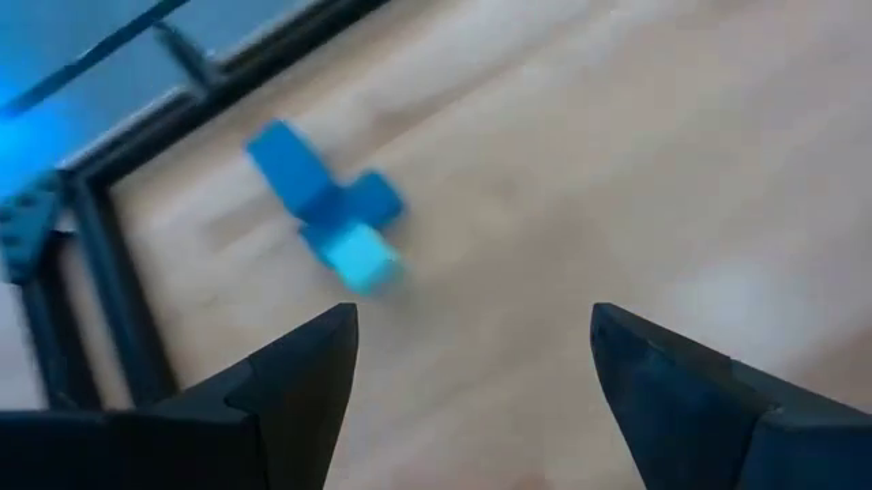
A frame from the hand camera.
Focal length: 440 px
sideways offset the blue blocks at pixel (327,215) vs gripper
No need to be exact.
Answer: 77 mm left
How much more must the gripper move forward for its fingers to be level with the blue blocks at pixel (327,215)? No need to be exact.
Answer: 157 mm
